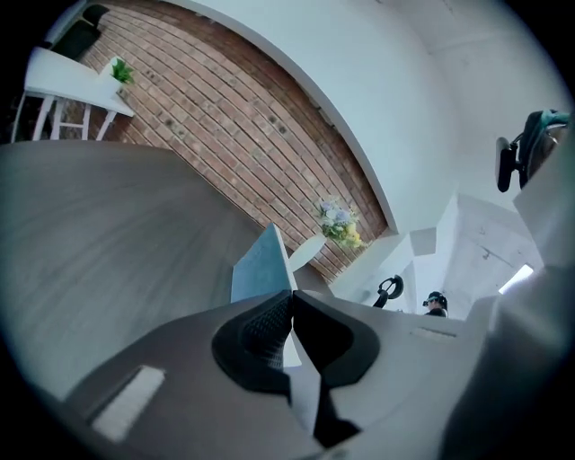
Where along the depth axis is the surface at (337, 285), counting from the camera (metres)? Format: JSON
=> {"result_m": 1.02}
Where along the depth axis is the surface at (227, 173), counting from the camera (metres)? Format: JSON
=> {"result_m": 0.60}
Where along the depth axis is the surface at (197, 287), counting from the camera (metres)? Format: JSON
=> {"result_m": 0.19}
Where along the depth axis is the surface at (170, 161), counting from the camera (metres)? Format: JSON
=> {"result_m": 0.40}
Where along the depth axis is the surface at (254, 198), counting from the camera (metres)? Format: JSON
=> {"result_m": 0.67}
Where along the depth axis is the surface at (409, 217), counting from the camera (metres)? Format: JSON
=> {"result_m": 0.82}
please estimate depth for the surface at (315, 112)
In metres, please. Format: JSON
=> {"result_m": 0.57}
